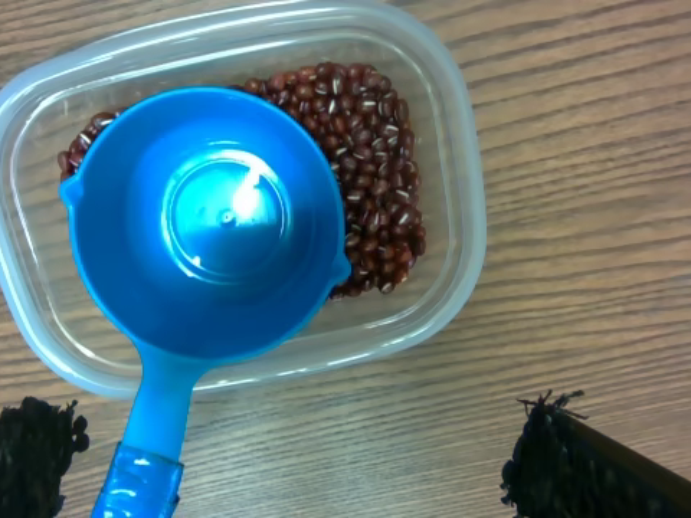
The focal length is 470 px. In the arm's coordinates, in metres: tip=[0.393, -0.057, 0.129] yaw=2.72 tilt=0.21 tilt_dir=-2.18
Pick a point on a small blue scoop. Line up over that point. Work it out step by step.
Small blue scoop: pixel (202, 196)
Where the gripper would land: (291, 326)
Gap right in the image ~ -0.033 m
Gap up in the image ~ 0.038 m
Image right, in the arm's axes = (cos(yaw), sin(yaw)) = (cos(2.72), sin(2.72)) = (-0.912, 0.409)
Image up, in the arm's axes = (-sin(yaw), cos(yaw)) = (-0.409, -0.912)
Move = gap right * image right + gap up * image up = -0.033 * (-0.912, 0.409) + 0.038 * (-0.409, -0.912) = (0.015, -0.048) m
Target = tip + move = (0.393, -0.057) + (0.015, -0.048) = (0.408, -0.105) m
Distance to move = sqrt(0.015**2 + (-0.048)**2) = 0.050 m
Lined up before the move (within 0.02 m)? 0.050 >= 0.02, so no
